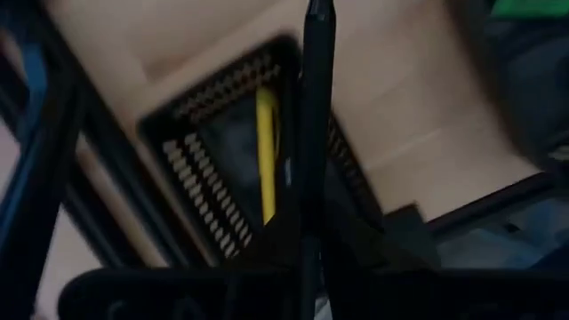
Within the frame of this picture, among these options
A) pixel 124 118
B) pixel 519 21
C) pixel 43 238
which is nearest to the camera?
pixel 43 238

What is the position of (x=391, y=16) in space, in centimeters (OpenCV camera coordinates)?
(7.5, -10.4, 20.4)

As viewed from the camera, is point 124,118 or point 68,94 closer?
point 68,94

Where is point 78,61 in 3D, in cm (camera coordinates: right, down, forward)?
(-17.0, -8.3, 23.3)

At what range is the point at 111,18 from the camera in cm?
22.3

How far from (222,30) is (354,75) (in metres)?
0.105

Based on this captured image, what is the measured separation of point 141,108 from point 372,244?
8.96 inches

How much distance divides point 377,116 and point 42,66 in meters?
0.249

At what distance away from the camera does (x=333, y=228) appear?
7.8cm

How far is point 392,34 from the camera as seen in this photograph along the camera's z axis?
0.206 m

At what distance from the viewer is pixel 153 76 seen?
0.753 ft

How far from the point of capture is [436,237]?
0.231 meters

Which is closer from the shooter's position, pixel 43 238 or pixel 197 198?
pixel 43 238

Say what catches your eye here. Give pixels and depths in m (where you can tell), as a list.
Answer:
- black pen (313, 106)
- yellow pencil (265, 152): 0.222 m
- black bins (222, 133): 0.233 m

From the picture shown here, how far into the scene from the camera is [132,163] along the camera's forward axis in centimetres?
23.7

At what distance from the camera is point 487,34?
197 millimetres

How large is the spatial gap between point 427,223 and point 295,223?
0.623 feet

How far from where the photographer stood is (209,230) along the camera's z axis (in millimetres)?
238
